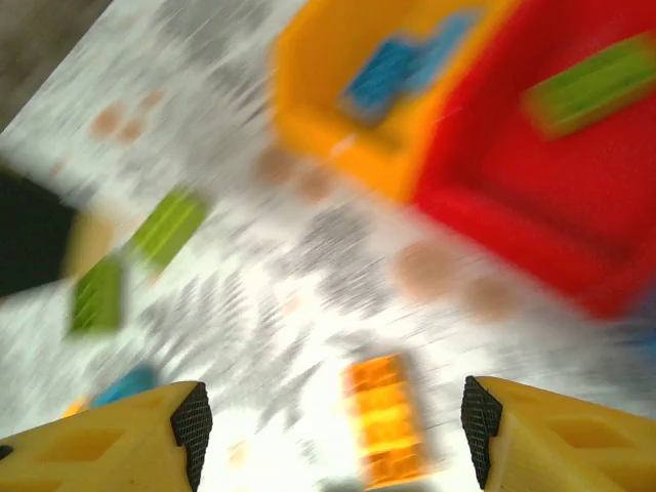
**Question:** which way from the green brick near (616, 76) is the gripper in the image, left or right?
**Answer:** left

**Question:** Should the gripper be moved down or up in the picture so that it moves away from the yellow bin near (331, 38)?
**Answer:** down

**Question:** To get the green brick near (616, 76) over to the yellow bin near (331, 38), would it have to go right or left in the image?
**Answer:** left

**Question:** fingertips past the yellow bin near (331, 38) after moving the gripper 12 centimetres forward? Reply YES or NO.
**Answer:** NO

